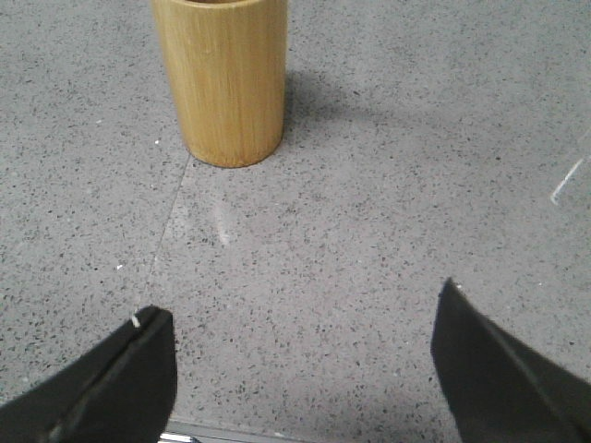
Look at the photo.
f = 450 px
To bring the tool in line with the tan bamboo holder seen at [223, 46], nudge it left.
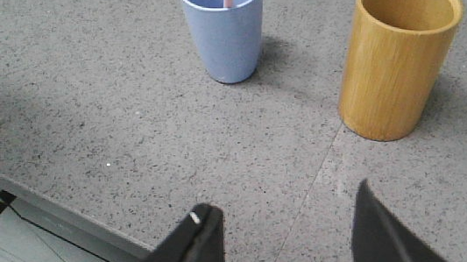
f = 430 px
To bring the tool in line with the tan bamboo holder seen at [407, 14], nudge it right.
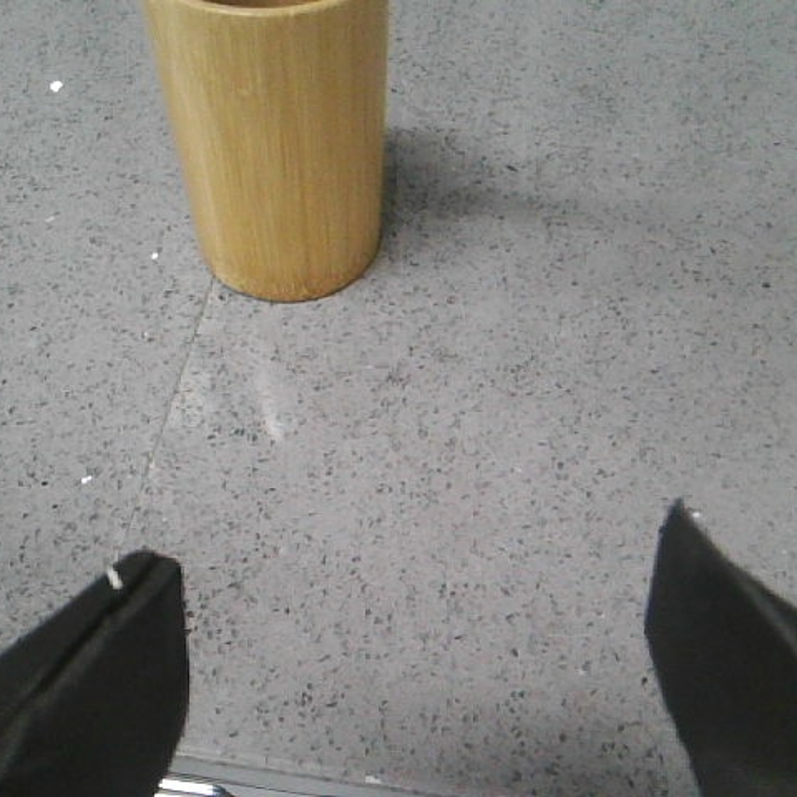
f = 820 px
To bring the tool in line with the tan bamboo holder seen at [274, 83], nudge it left.
